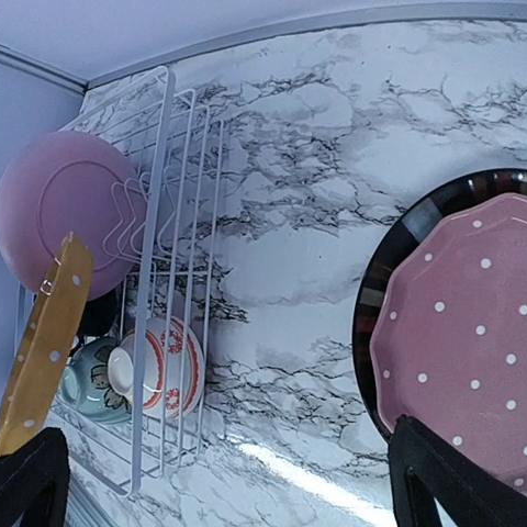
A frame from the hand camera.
**What's the horizontal direction, as seen in this image, that the pink plate seen at x=477, y=343 should be moved to line up with the gripper?**
left

**Should the robot move its gripper left or right to get away from the black plate seen at x=471, y=189?**
left

**To steer the gripper toward the black plate seen at x=471, y=189, which vertical direction in the image is correct?**
up

